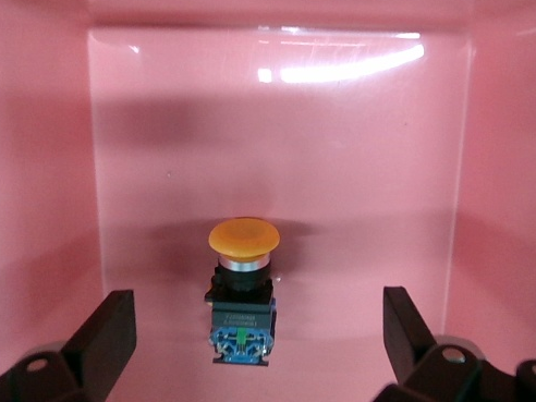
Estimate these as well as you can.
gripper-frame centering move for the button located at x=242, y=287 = left 0.5 inches / down 1.0 inches
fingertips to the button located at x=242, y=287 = 2.7 inches
